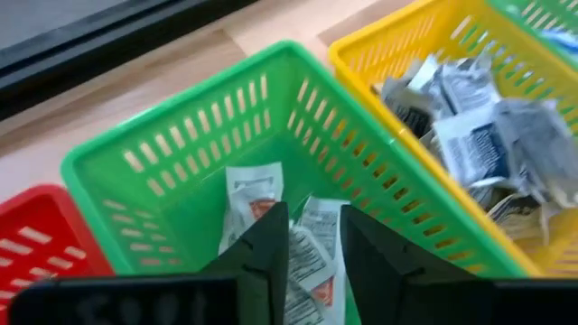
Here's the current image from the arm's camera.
From the wrist camera view, how far is the basket at pixel (x=203, y=203) from the fingertips?

~7.7 cm.

